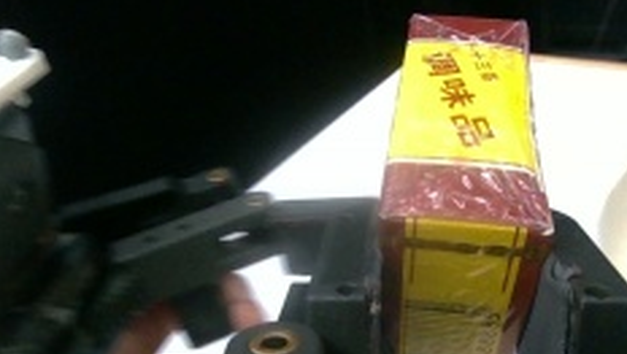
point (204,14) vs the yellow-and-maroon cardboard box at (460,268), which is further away The more distant is point (204,14).
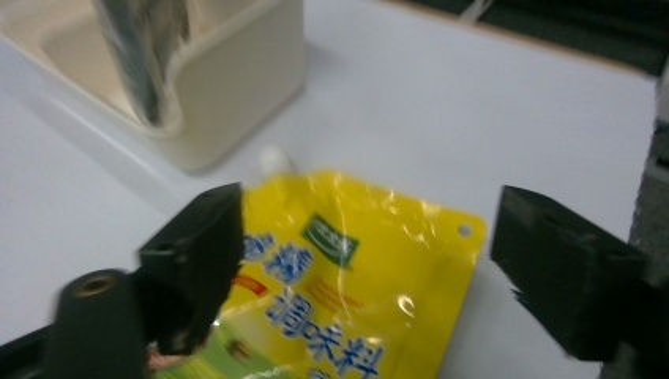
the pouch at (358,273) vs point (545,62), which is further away The more distant is point (545,62).
